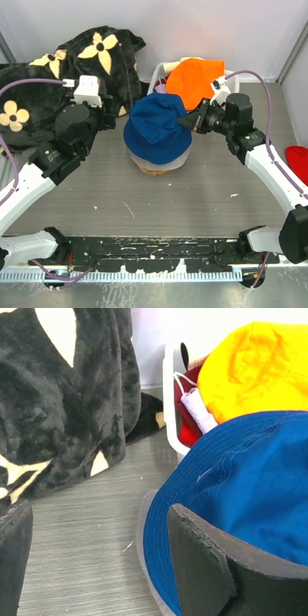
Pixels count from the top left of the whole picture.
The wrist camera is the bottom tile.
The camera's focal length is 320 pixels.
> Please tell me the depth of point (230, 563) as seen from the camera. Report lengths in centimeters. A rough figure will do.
8 cm
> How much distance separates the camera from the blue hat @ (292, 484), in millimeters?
248 mm
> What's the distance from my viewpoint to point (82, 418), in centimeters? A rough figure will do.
39 cm
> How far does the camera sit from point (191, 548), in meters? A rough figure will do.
0.11 m
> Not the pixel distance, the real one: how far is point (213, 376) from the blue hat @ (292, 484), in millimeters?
370 mm
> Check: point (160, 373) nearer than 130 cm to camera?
yes
